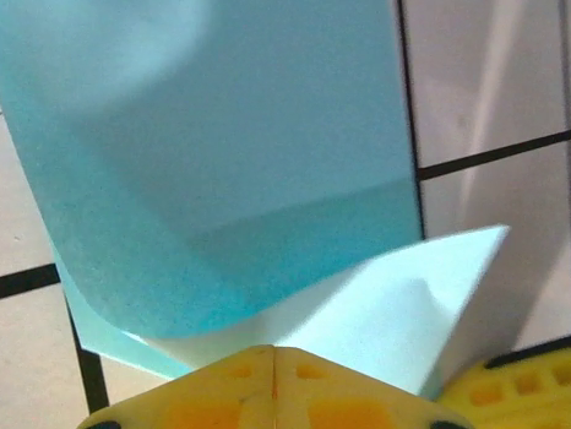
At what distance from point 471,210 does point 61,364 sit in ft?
0.430

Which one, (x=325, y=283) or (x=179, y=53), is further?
(x=325, y=283)

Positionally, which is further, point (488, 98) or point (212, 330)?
point (488, 98)

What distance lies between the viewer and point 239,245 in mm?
110

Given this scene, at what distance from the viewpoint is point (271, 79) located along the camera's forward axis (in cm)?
11.2

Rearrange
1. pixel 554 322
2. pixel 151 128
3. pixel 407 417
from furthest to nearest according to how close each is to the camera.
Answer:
pixel 554 322, pixel 151 128, pixel 407 417

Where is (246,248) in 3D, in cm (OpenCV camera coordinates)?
(-0.9, 0.8, 11.1)

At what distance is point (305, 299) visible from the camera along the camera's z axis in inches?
4.83

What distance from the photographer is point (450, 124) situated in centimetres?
15.4

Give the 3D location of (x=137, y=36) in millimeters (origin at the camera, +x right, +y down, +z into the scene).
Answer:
(-29, -35, 92)

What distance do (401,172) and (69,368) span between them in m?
0.099

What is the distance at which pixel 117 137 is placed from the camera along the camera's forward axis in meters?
0.091

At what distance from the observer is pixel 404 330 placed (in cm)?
14.7

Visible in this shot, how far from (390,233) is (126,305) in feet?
0.254

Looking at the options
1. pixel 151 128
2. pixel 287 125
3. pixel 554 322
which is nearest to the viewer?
pixel 151 128

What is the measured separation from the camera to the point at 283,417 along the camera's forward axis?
67mm

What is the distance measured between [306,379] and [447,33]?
11.9cm

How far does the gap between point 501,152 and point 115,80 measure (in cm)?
13.7

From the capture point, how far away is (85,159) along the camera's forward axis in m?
0.088

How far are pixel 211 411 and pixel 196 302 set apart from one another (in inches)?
1.33

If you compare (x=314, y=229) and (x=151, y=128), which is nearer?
(x=151, y=128)

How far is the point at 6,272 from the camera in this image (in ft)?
0.268

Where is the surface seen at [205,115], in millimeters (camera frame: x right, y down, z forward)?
(-17, -21, 102)
